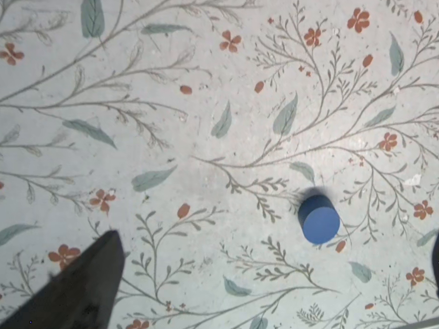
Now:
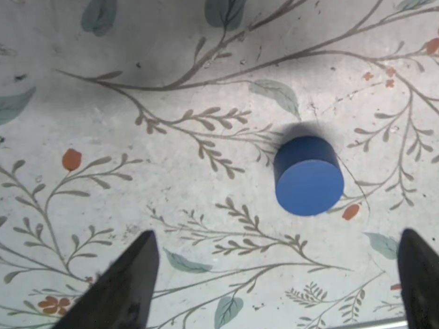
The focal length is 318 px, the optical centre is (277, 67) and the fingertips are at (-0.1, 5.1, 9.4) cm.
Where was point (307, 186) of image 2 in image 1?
[320, 223]
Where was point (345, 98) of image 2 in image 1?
[339, 172]
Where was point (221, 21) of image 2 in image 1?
[280, 131]
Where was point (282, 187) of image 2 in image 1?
[306, 225]
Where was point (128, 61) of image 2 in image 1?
[229, 151]
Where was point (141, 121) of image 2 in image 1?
[229, 186]
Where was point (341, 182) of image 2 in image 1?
[338, 221]
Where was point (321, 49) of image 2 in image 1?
[327, 145]
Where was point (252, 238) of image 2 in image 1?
[280, 267]
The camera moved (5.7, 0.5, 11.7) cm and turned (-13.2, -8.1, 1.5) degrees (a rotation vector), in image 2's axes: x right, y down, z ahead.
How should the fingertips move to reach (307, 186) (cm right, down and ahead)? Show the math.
Match in image 1: (320, 223)
Lens distortion: small
With the camera's turn undone = (320, 223) rotated by (13.2, 8.1, -1.5) degrees = (365, 141)
Disparity in x = 365 - 307 = 58 px
Pixels from centre = 365 - 277 = 88 px
Depth = (focal length * move right - pixels from centre * move ahead) / disparity = (318 * 5.7 - 88 * 11.7) / 58 = (1812.6 - 1029.6) / 58 = 783 / 58 = 13.5 cm
Right of the camera ~ 1.3 cm
Down from the camera ~ 4.7 cm
Offset = (right, down, depth) - fingertips = (1.3, 4.7, 13.5) - (-0.1, 5.1, 9.4) = (1.4, -0.4, 4.1) cm
Would closing now pinch that exact spot? no
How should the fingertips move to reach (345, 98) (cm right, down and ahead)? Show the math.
Match in image 1: (339, 172)
Lens distortion: small
With the camera's turn undone = (339, 172) rotated by (13.2, 8.1, -1.5) degrees = (385, 95)
Disparity in x = 385 - 345 = 40 px
Pixels from centre = 385 - 277 = 108 px
Depth = (focal length * move right - pixels from centre * move ahead) / disparity = (318 * 5.7 - 108 * 11.7) / 40 = (1812.6 - 1263.6) / 40 = 549 / 40 = 13.7 cm
Right of the camera = (x - centre x) * depth / focal length = (345 - 277) * 13.7 / 318 = 2.9 cm
Down from the camera = (y - centre y) * depth / focal length = (98 - 67) * 13.7 / 318 = 1.3 cm
Offset = (right, down, depth) - fingertips = (2.9, 1.3, 13.7) - (-0.1, 5.1, 9.4) = (3.0, -3.8, 4.3) cm
Would closing now pinch that exact spot? no
